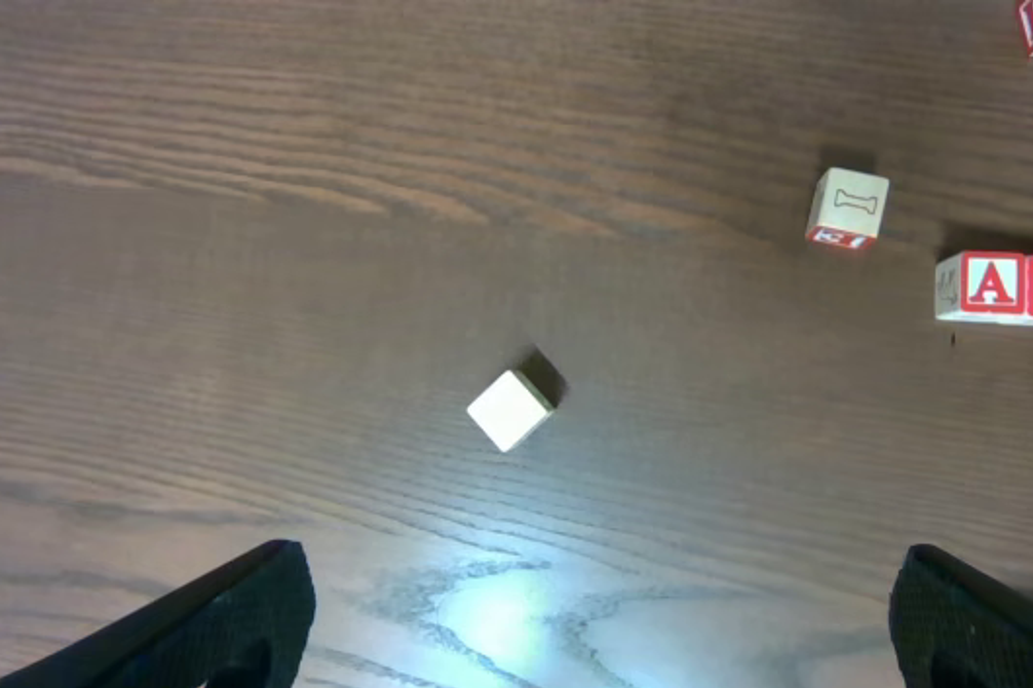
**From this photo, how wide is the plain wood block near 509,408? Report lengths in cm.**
Approximately 3.3 centimeters.

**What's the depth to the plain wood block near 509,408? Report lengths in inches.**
12.6 inches or so.

